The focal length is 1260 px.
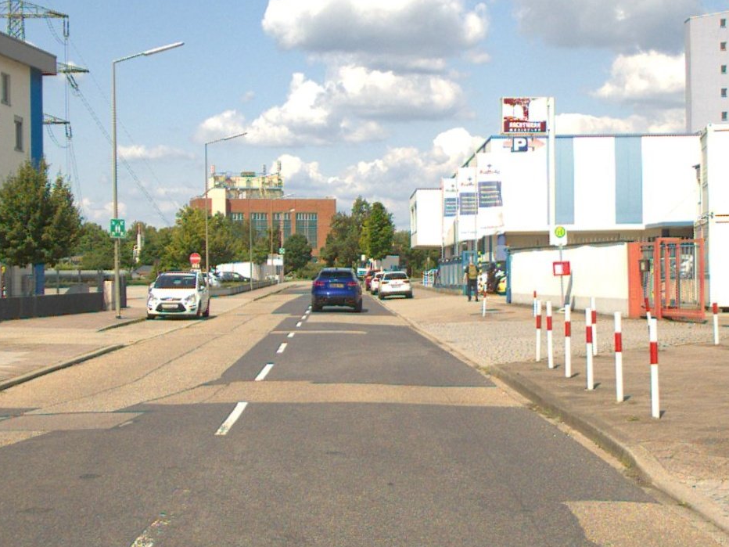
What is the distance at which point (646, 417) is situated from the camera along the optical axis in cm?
1310

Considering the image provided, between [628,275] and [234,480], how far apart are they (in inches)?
1057

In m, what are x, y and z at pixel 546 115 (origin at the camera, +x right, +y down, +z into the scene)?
(6.34, -5.25, 44.10)

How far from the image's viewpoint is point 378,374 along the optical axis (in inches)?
808

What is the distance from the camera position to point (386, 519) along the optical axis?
8.32m

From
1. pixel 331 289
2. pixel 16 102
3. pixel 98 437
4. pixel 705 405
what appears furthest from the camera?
pixel 16 102

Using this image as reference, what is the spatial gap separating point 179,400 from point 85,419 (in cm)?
235

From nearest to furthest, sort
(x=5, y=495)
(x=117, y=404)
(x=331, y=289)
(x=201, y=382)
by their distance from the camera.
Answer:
(x=5, y=495) < (x=117, y=404) < (x=201, y=382) < (x=331, y=289)

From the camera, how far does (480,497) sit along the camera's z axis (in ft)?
30.4

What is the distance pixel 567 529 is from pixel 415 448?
362cm

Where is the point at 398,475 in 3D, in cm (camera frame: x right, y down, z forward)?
(27, 153, 1007)

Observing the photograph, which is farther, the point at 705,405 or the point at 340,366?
the point at 340,366

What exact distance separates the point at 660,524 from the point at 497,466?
2601 millimetres

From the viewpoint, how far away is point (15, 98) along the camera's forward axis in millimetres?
64420

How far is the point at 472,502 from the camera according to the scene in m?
8.98

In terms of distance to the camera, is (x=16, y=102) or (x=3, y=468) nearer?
(x=3, y=468)

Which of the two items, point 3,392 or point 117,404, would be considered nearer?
point 117,404

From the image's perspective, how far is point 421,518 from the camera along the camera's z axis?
845 centimetres

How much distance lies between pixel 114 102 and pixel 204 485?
112ft

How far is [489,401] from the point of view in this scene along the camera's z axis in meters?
16.2

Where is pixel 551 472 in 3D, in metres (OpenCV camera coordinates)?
(1.52, 1.55, 10.35)

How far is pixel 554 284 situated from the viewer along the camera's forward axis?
41947 millimetres

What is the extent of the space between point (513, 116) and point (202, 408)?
3007cm
